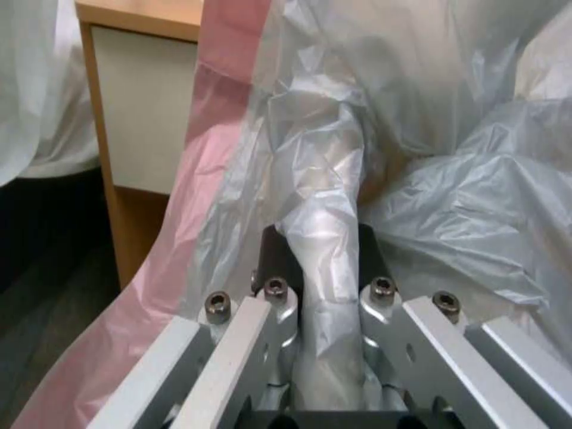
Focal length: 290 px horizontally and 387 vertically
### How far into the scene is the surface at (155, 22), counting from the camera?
approx. 299 millimetres

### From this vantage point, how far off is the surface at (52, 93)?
approx. 341 millimetres

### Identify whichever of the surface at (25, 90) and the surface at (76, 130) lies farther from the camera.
the surface at (76, 130)

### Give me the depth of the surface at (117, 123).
approx. 357 millimetres

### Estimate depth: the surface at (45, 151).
approx. 351 millimetres

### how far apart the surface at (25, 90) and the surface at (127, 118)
approx. 137 millimetres

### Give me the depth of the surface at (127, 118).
approx. 352 millimetres

